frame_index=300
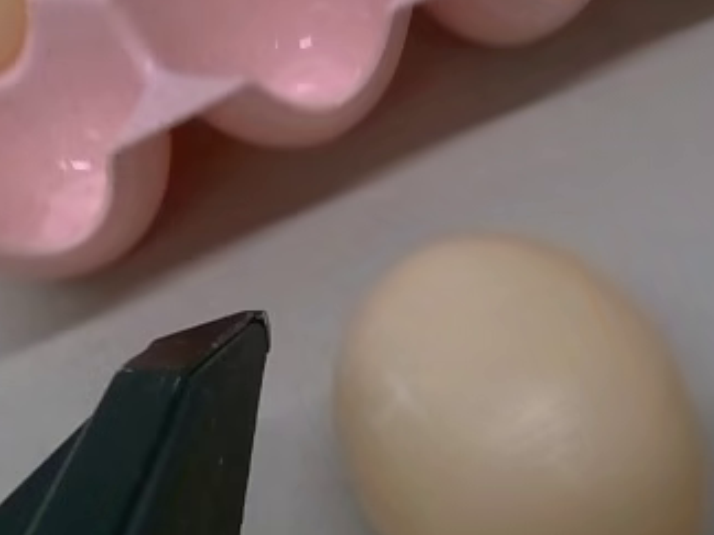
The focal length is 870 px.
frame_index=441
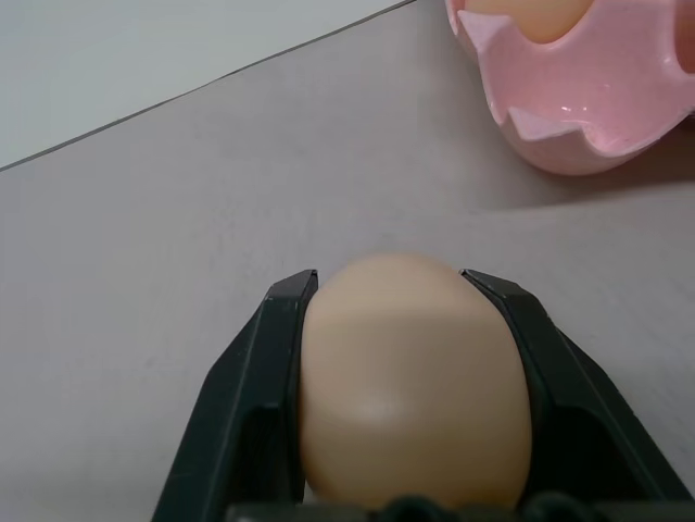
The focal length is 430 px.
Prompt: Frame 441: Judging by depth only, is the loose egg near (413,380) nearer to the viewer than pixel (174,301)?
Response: yes

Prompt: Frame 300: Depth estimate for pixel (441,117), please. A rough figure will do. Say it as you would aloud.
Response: one hundred sixty-three millimetres

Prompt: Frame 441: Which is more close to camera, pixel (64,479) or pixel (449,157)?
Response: pixel (64,479)

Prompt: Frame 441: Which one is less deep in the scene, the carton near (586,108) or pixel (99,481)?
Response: pixel (99,481)

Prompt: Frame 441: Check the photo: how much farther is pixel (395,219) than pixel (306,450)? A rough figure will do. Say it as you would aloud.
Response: fifty-five millimetres

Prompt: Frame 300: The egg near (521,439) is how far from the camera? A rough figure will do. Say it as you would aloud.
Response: eighty-three millimetres

